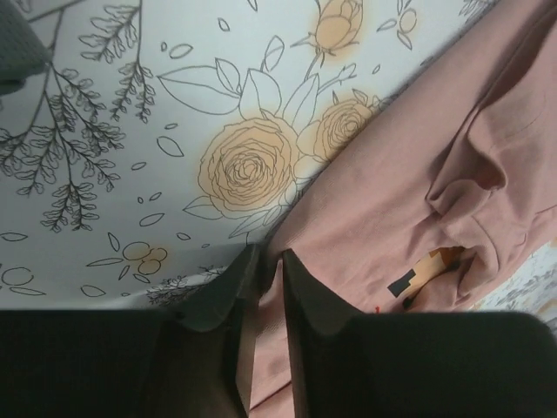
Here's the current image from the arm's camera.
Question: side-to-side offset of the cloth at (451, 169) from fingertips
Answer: Right by 8.8 cm.

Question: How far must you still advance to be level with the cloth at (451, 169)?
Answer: 4.0 cm.

